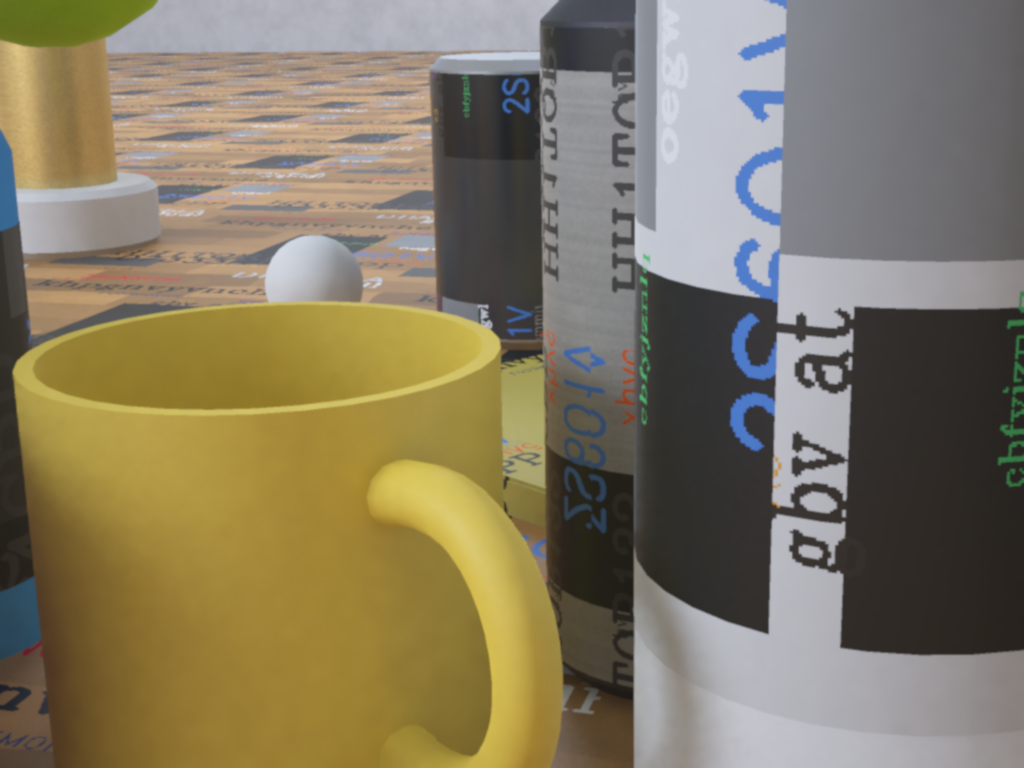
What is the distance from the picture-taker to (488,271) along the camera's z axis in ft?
1.884

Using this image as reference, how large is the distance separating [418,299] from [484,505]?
47.8 centimetres

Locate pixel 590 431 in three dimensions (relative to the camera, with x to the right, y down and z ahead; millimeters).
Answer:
(15, 9, 283)

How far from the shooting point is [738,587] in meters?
0.204

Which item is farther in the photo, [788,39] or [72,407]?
[72,407]

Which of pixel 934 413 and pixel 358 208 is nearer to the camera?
pixel 934 413

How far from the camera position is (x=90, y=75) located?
31.84 inches

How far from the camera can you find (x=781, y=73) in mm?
184

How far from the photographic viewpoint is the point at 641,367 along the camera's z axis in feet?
0.719

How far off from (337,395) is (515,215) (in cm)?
28.2

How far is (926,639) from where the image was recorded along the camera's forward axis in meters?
0.195

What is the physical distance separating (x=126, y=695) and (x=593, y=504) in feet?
0.315

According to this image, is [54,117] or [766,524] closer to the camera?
[766,524]

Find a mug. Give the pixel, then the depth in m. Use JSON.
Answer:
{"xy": [282, 544], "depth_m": 0.221}

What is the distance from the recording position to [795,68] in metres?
0.183

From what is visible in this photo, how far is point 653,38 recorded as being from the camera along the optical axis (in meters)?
0.202

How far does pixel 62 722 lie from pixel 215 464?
60 millimetres

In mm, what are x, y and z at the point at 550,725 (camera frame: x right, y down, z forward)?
(5, 46, 205)
